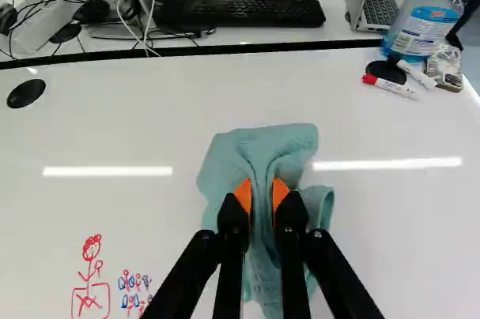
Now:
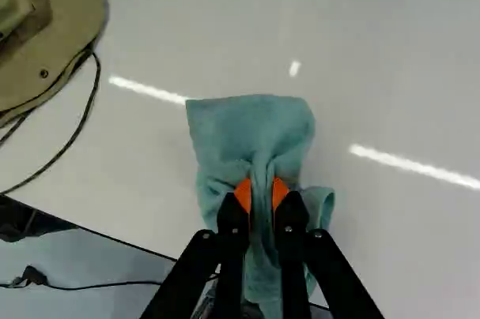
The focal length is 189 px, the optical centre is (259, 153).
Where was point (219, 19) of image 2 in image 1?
[81, 153]
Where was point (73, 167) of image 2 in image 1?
out of view
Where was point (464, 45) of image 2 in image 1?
[285, 117]
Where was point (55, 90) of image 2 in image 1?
out of view
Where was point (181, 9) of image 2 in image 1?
[48, 151]
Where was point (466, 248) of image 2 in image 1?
hidden
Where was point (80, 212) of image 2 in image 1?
out of view
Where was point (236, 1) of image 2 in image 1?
[96, 131]
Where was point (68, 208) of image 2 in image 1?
out of view
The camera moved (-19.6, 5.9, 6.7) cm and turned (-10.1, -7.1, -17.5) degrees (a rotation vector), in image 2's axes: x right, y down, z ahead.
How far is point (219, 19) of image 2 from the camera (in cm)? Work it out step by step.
Match in image 1: (81, 153)
Lens distortion: small
Without the rotation = (81, 153) rotated by (10.1, 7.1, 17.5) degrees = (127, 74)
Parallax in x = 127 - 219 = -92 px
Pixels from centre = 127 - 259 = -132 px
Depth = (focal length * move right - pixels from centre * move ahead) / parallax = (189 * (-19.6) - (-132) * 6.7) / (-92) = (-3704.4 - (-884.4)) / (-92) = -2820 / (-92) = 30.7 cm
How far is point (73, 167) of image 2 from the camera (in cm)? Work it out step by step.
Match in image 1: out of view, so can't triangulate
Depth ~ 23.2 cm
